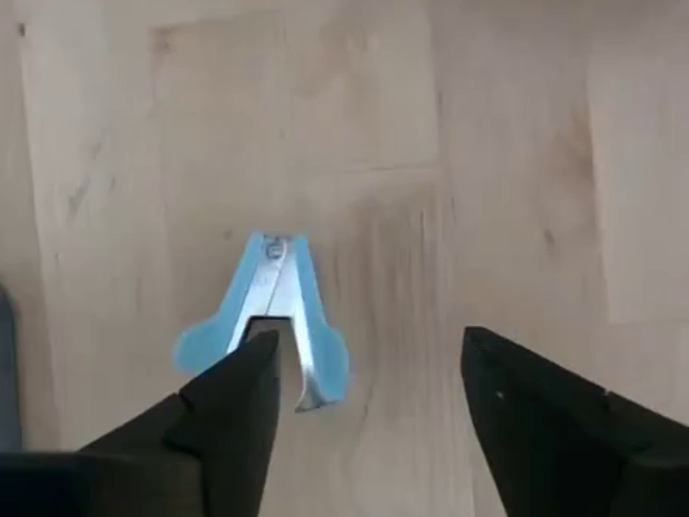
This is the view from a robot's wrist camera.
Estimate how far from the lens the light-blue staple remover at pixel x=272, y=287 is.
15.0 centimeters or so.
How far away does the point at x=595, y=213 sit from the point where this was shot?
About 16.3 centimeters from the camera.
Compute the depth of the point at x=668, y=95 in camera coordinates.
Maybe 16.2 centimeters.
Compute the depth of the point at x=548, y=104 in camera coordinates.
It's about 16.3 centimeters away.
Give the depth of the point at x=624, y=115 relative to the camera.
Maybe 16.3 centimeters.
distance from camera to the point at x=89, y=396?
Depth: 16.9 centimeters.
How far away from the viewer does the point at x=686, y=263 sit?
Somewhere near 16.2 centimeters.
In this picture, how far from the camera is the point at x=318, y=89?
Roughly 16.6 centimeters from the viewpoint.
